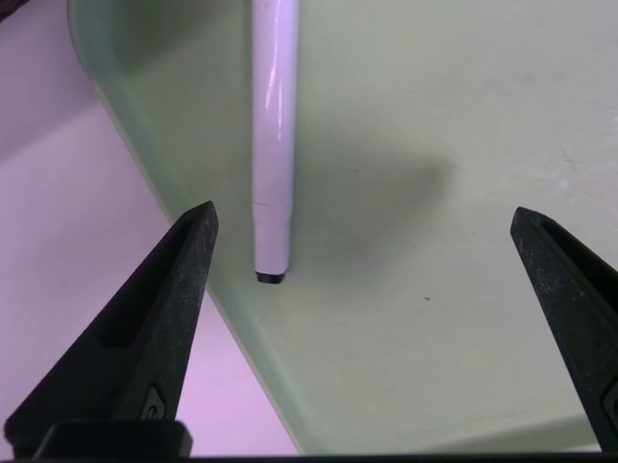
Has the marker located at [271, 128] got more than 6 cm of space between it and the camera? (Y/N)
Y
Has pixel [145, 120] got more than 40 cm of space between it and the camera? (Y/N)
N
Has pixel [237, 31] got more than 30 cm of space between it and the camera? (Y/N)
N
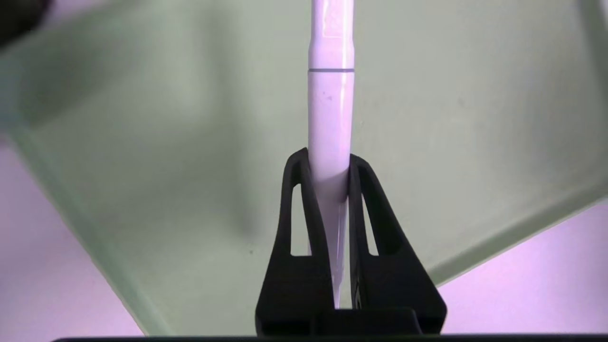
Has the slim white marker located at [330, 109] got more than 14 cm of space between it and the camera? (Y/N)
N
Has pixel [200, 309] got more than 10 cm of space between it and the camera? (Y/N)
Y
Has pixel [152, 144] got more than 40 cm of space between it and the camera? (Y/N)
N
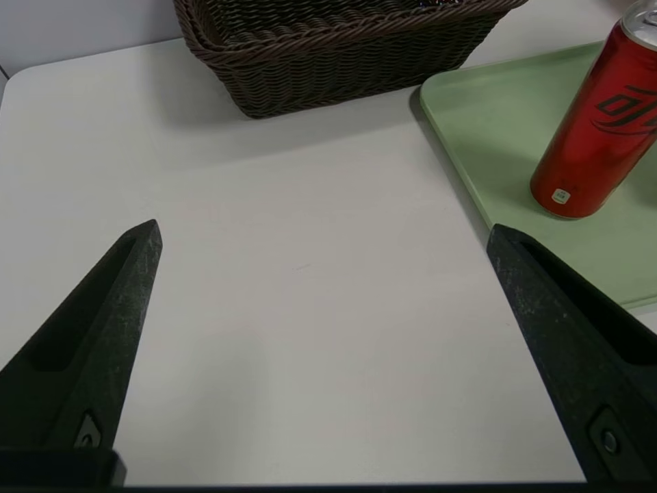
Has the white table located at [278, 274] got more than 20 cm of space between it and the camera? (Y/N)
Y
Has the tall red drink can located at [615, 112] got more than 50 cm of space between it and the camera? (Y/N)
N
Has pixel [12, 381] got more than 10 cm of space between it and the camera? (Y/N)
N
